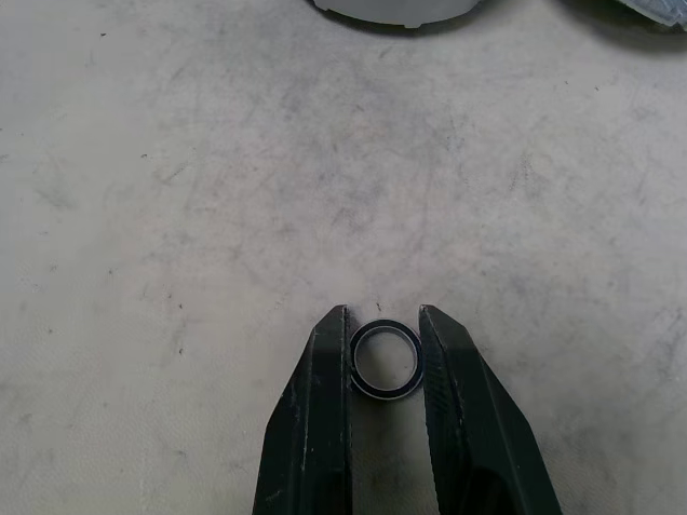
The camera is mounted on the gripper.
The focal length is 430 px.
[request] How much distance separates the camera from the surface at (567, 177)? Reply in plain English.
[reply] The range from the camera to the surface at (567, 177) is 128 mm.
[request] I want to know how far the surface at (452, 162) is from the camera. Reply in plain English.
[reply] Looking through the camera, the surface at (452, 162) is about 129 mm away.
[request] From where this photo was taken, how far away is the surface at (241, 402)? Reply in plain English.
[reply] The distance from the camera to the surface at (241, 402) is 98 mm.
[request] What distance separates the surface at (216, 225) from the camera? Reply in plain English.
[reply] The camera is separated from the surface at (216, 225) by 118 mm.
